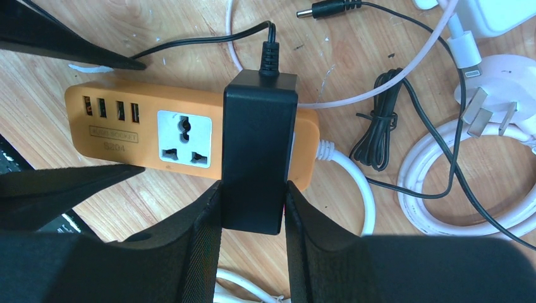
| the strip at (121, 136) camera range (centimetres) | 17.2 |
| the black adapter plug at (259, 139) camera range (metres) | 0.114 |
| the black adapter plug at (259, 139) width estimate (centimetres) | 2.9 |
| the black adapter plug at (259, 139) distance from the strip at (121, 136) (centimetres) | 10.6 |
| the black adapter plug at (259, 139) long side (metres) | 0.074 |
